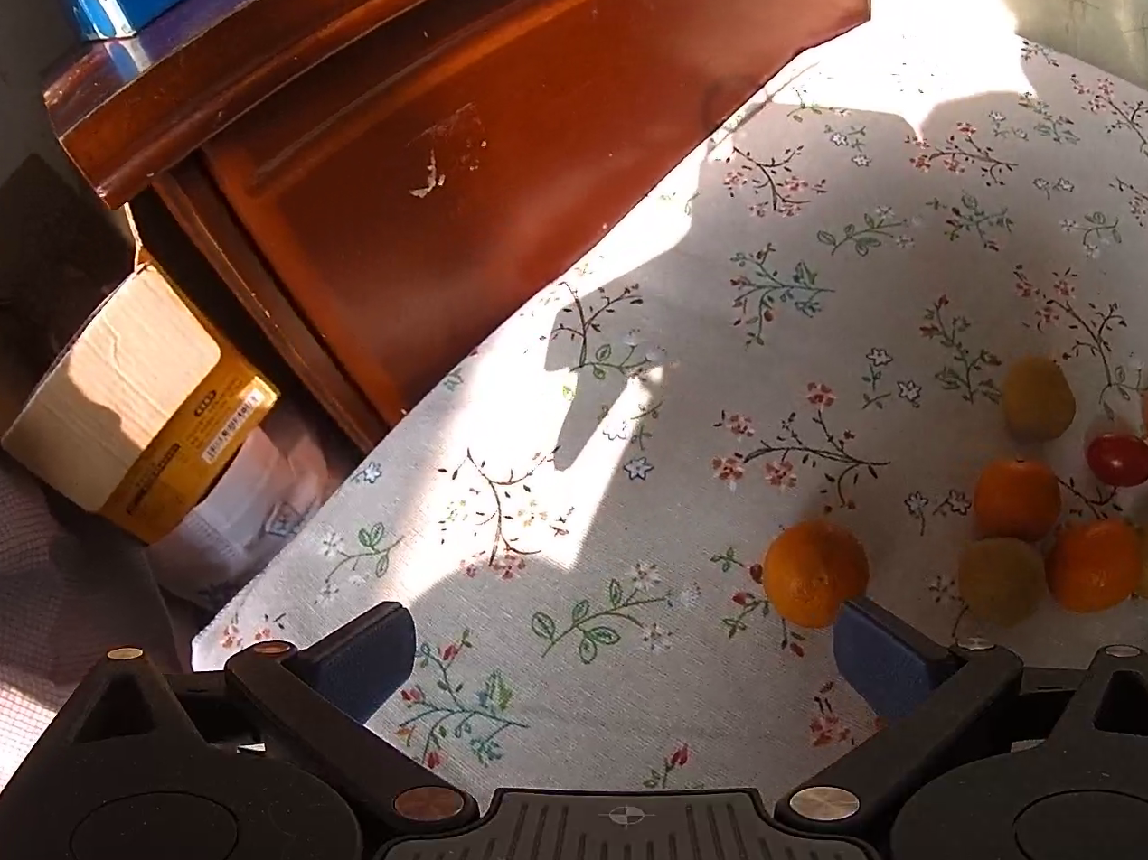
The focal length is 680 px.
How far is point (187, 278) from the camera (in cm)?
30.2
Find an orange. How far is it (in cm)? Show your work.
Location: (815, 564)
Edges: (774, 608), (851, 533)
Span in pixels = √((851 − 774)² + (608 − 533)²) = 107 px
Actual span ≈ 3.1 cm
Distance = focal length × actual span / span in pixels = 680 × 3.1 / 107 = 19.7 cm
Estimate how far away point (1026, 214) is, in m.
0.274
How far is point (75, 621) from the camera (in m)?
0.269
